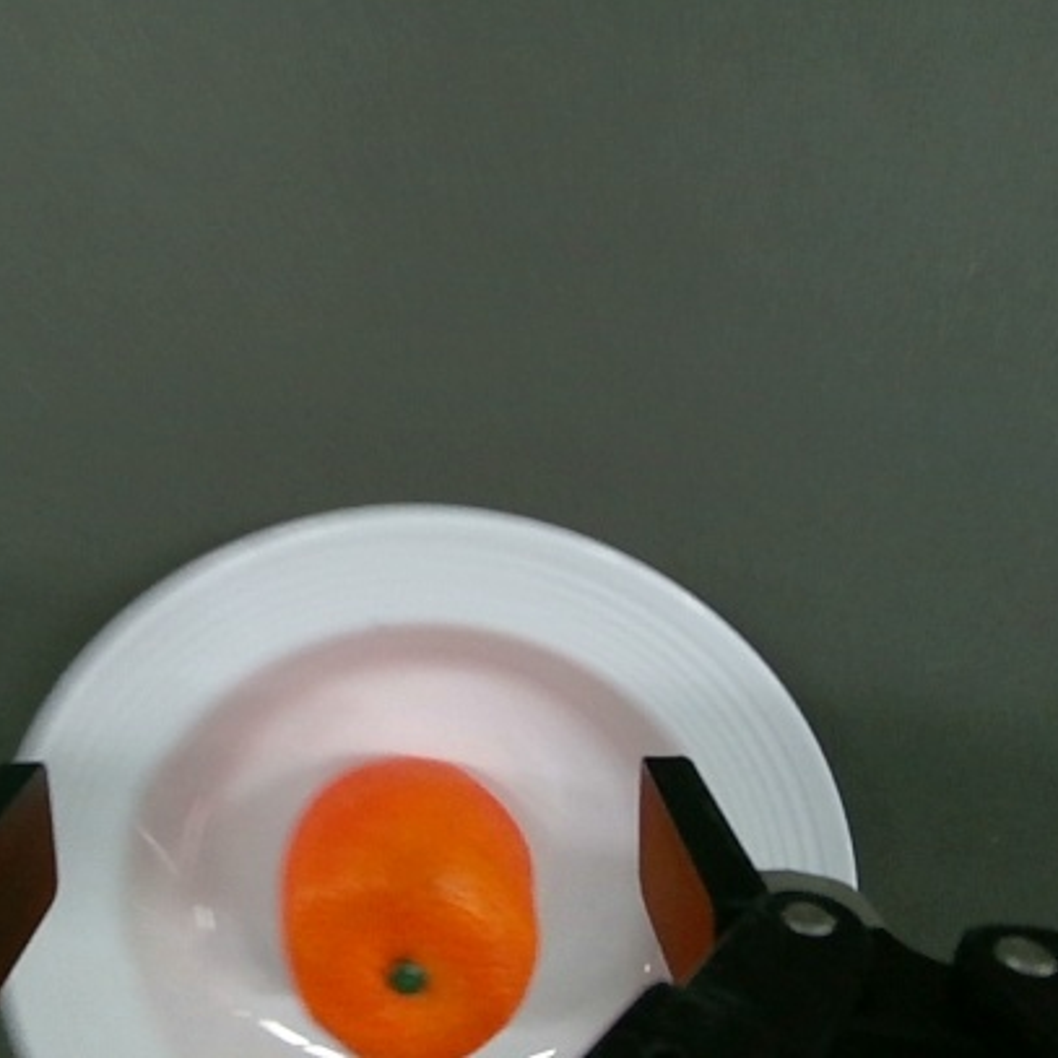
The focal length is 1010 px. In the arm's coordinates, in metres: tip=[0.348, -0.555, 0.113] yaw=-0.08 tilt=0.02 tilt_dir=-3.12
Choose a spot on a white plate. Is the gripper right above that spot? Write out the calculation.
White plate: at (495, 643)
Going straight down, the gripper lands at: (380, 654)
Offset right in the image ≈ 0.029 m
Offset up in the image ≈ 0.004 m
Image right, in the arm's axes = (cos(yaw), sin(yaw)) = (cos(-0.08), sin(-0.08)) = (0.997, -0.080)
Image up, in the arm's axes = (-sin(yaw), cos(yaw)) = (0.080, 0.997)
Move = offset right * image right + offset up * image up = 0.029 * (0.997, -0.080) + 0.004 * (0.080, 0.997) = (0.029, 0.002) m
New position = tip + move = (0.348, -0.555) + (0.029, 0.002) = (0.377, -0.553) m
Length of the move = sqrt(0.029^2 + 0.002^2) = 0.029 m
Lined up (within 0.02 m)? 0.029 >= 0.02, so no
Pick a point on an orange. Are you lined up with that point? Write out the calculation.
Orange: at (409, 864)
Going straight down, the gripper lands at: (380, 654)
Offset right in the image ≈ 0.007 m
Offset up in the image ≈ -0.043 m
Image right, in the arm's axes = (cos(yaw), sin(yaw)) = (cos(-0.08), sin(-0.08)) = (0.997, -0.080)
Image up, in the arm's axes = (-sin(yaw), cos(yaw)) = (0.080, 0.997)
Move = offset right * image right + offset up * image up = 0.007 * (0.997, -0.080) + (-0.043) * (0.080, 0.997) = (0.004, -0.043) m
New position = tip + move = (0.348, -0.555) + (0.004, -0.043) = (0.352, -0.598) m
Length of the move = sqrt(0.004^2 + (-0.043)^2) = 0.043 m
Lined up (within 0.02 m)? 0.043 >= 0.02, so no
